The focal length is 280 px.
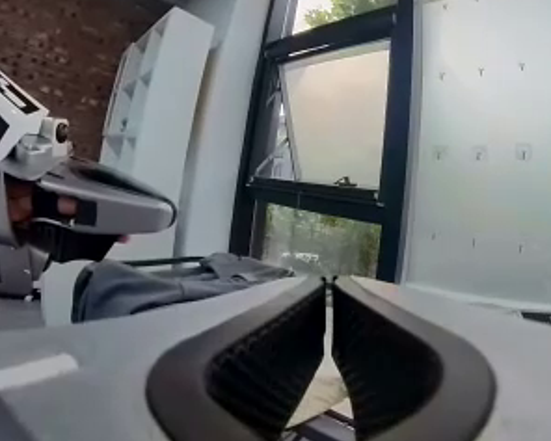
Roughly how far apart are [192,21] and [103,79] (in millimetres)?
1197

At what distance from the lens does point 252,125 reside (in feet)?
5.089

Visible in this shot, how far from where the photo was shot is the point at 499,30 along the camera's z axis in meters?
0.687

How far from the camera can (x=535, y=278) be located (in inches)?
26.61

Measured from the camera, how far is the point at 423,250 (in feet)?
3.163

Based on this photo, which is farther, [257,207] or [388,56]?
[257,207]

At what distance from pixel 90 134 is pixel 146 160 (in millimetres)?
1179

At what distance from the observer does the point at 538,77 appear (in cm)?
61.1

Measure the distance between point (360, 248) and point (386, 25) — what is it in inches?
40.85

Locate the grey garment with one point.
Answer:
(190,276)

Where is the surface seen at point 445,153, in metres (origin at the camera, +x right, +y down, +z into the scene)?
(0.623, -0.223, 0.893)

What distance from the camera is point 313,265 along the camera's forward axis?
140.5 cm

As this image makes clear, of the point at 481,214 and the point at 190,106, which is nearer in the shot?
the point at 481,214

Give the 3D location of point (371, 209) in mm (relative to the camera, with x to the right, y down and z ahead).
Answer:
(367, -34, 1058)

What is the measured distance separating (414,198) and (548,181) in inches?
18.76

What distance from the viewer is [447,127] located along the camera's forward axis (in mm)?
882

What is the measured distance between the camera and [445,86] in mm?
876

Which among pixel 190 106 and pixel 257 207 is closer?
pixel 190 106
